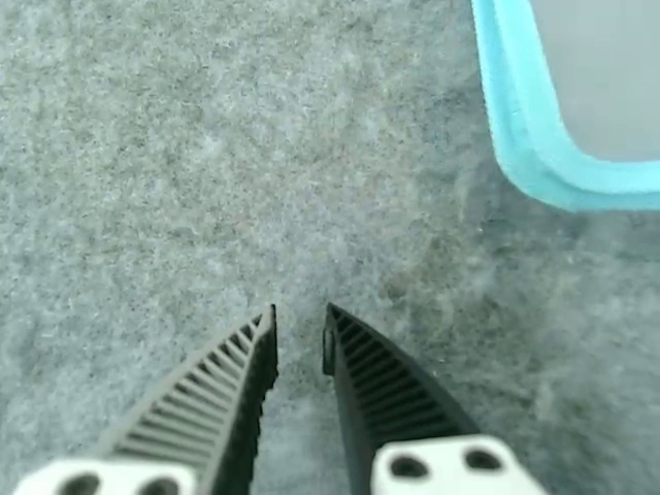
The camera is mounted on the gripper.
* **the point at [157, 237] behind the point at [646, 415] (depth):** 2.6 centimeters
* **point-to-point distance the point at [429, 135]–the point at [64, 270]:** 13.1 centimeters
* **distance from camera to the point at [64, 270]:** 15.5 centimeters
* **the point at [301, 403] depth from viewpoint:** 14.1 centimeters
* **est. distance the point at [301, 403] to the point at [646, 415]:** 9.7 centimeters
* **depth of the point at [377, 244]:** 15.2 centimeters
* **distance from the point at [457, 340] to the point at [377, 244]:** 3.9 centimeters
